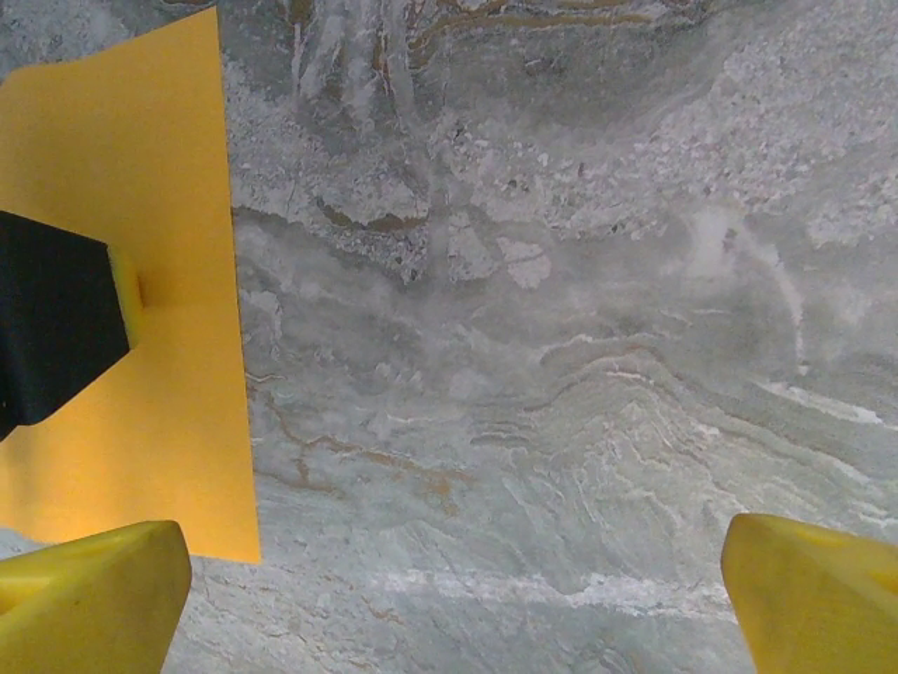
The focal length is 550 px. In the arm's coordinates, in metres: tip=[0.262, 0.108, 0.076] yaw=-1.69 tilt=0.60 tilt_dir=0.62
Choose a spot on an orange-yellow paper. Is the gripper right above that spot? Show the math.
Orange-yellow paper: at (114, 139)
Going straight down, the gripper lands at: (550, 462)
Error right in the image ≈ -0.170 m
Error up in the image ≈ 0.115 m
Image right, in the arm's axes = (cos(yaw), sin(yaw)) = (cos(-1.69), sin(-1.69)) = (-0.119, -0.993)
Image up, in the arm's axes = (-sin(yaw), cos(yaw)) = (0.993, -0.119)
Move = error right * image right + error up * image up = -0.170 * (-0.119, -0.993) + 0.115 * (0.993, -0.119) = (0.134, 0.155) m
New position = tip + move = (0.262, 0.108) + (0.134, 0.155) = (0.396, 0.263) m
Distance to move = sqrt(0.134^2 + 0.155^2) = 0.205 m
Lined up (within 0.02 m)? 0.205 >= 0.02, so no
